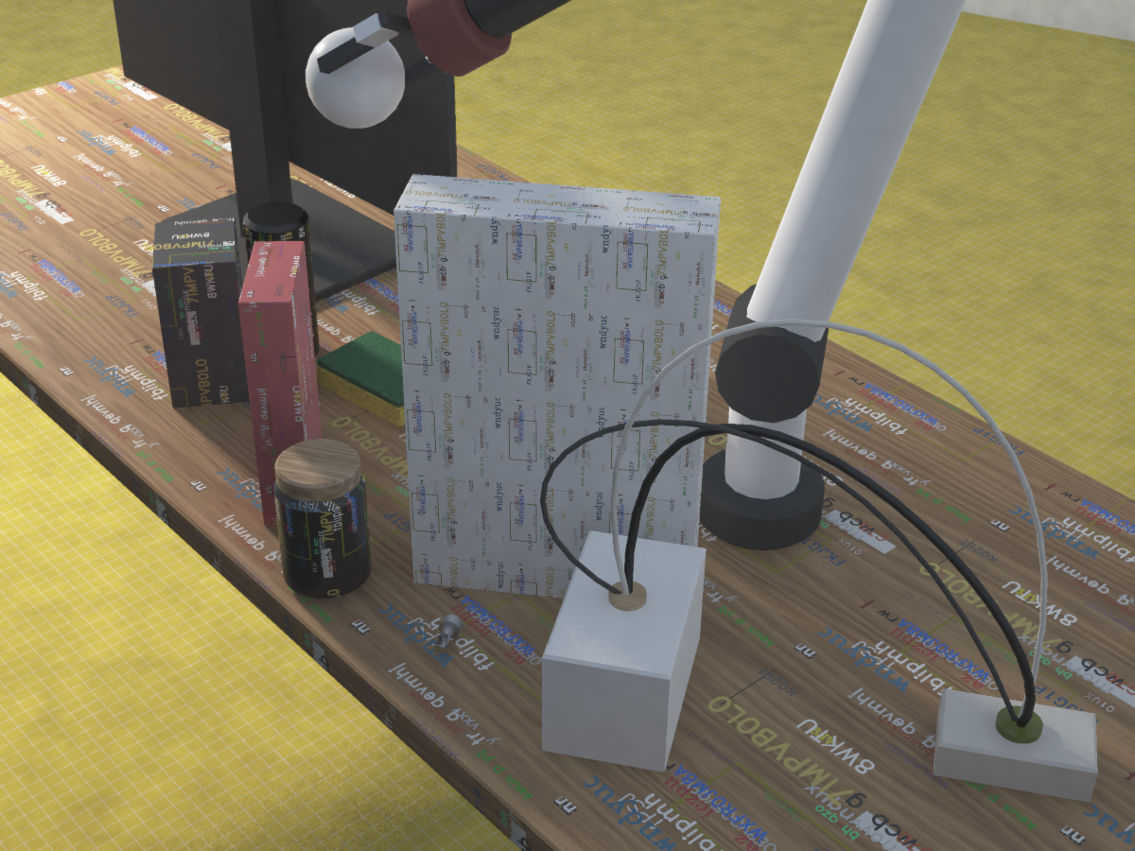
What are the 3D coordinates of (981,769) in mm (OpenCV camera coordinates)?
(254, 211, 1027)

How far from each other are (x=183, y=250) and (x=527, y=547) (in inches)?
15.44

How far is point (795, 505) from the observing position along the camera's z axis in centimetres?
121.3

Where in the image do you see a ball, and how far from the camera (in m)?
(356, 83), 1.100 m

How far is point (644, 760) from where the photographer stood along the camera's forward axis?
103.7 cm

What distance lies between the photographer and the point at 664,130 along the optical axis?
139.18 inches

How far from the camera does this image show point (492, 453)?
1.116 metres

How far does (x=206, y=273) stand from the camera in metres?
1.310

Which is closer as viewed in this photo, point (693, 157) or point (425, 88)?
point (425, 88)

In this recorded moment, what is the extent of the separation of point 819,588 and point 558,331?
0.288 m

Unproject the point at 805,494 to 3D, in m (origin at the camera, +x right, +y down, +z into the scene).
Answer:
(0.174, 0.050, 1.225)

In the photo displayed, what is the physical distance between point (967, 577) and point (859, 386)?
1.501 ft

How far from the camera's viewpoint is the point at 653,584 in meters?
1.065

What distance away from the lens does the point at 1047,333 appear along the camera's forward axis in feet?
9.386

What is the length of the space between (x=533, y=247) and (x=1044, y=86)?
300.9 cm

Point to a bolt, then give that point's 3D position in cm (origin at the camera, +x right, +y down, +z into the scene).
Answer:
(447, 632), at (-8.1, 14.0, 113.1)

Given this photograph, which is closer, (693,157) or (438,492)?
(438,492)

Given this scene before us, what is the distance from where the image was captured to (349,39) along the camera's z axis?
110.6 cm

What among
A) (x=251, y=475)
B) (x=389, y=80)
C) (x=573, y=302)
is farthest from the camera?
(x=251, y=475)
